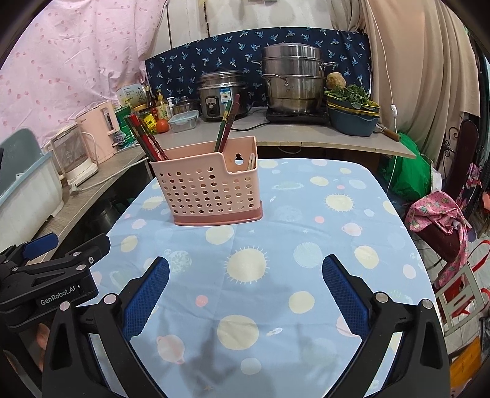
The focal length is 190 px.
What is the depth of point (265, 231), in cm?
33.5
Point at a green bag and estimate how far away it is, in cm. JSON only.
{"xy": [407, 183], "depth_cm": 63.4}
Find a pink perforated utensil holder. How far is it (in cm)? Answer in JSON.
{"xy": [206, 187], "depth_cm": 31.7}
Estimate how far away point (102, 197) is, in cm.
58.3
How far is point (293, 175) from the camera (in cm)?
47.5
